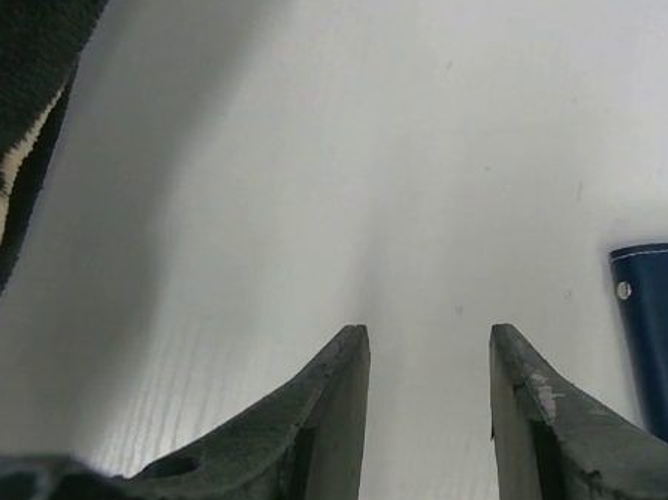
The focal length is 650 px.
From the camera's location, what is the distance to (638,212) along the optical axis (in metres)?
0.247

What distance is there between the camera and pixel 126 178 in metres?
0.242

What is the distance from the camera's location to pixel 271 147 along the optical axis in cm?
24.8

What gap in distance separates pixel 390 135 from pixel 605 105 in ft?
0.307

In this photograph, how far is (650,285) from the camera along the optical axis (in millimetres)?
226

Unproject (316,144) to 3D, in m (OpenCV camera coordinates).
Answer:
(-0.006, -0.040, 0.249)

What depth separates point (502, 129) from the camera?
254 mm

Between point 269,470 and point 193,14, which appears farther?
point 193,14

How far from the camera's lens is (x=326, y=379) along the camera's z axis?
10.8cm

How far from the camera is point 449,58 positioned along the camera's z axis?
261mm

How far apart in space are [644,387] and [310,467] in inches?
7.33

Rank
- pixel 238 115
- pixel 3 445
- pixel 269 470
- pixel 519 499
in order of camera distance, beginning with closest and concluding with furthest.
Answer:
pixel 269 470, pixel 519 499, pixel 3 445, pixel 238 115

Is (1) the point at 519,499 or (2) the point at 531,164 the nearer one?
(1) the point at 519,499

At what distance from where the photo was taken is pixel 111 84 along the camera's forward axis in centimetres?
25.1

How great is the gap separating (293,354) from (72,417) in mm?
72

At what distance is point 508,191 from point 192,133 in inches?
4.77

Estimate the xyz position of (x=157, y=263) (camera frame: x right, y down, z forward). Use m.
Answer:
(-0.059, 0.005, 0.235)

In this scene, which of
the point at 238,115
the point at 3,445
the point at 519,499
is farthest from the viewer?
the point at 238,115

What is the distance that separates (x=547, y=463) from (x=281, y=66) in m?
0.211

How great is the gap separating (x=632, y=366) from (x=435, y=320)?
77 millimetres

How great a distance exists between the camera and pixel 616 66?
0.865 ft

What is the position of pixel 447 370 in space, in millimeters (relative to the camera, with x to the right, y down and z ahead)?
(41, 44, 229)

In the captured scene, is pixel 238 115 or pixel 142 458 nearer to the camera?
pixel 142 458
